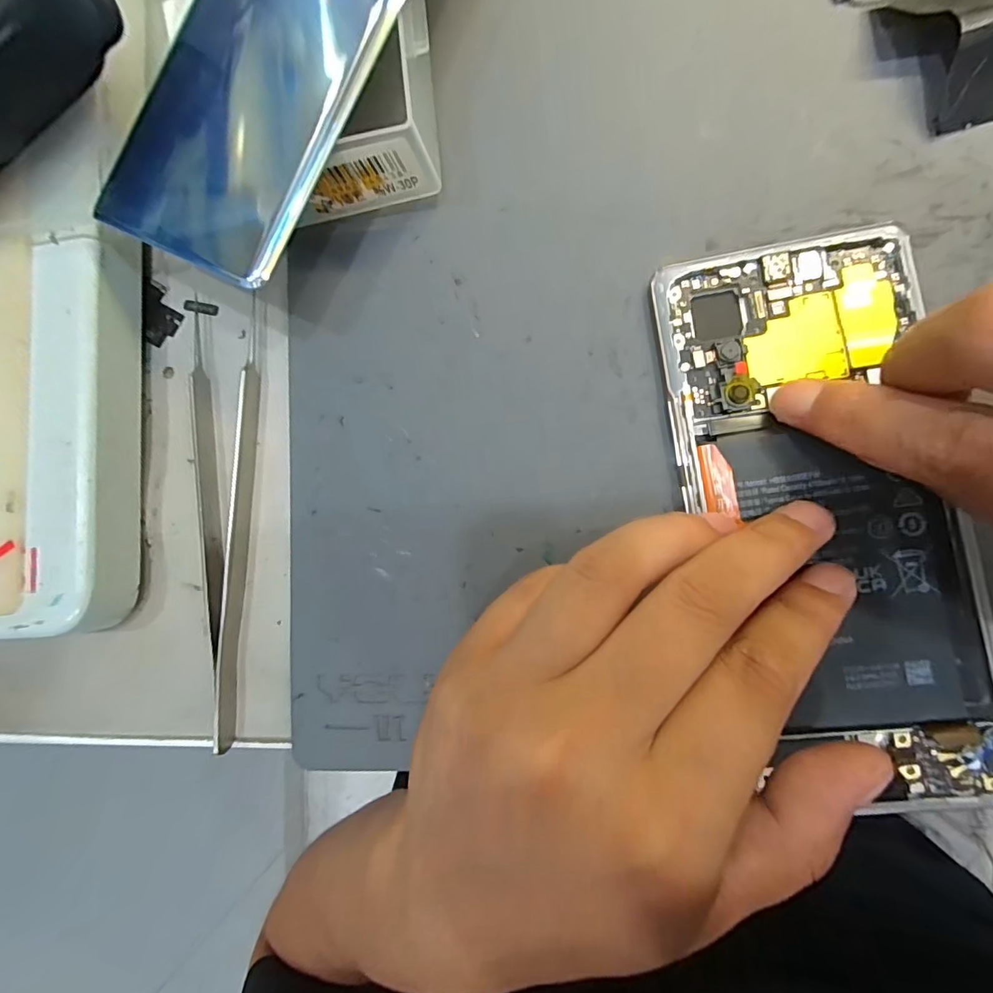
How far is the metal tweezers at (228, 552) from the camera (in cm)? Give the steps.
Edges: (199, 299), (228, 750)
Actual span across the view ≈ 15.4 cm
Span in the image = √((228 - 199)² + (750 - 299)²) = 452 px
Focal length ≈ 480 px
Distance from the camera = focal length × actual span / span in the image = 480 × 15.4 / 452 = 16.4 cm
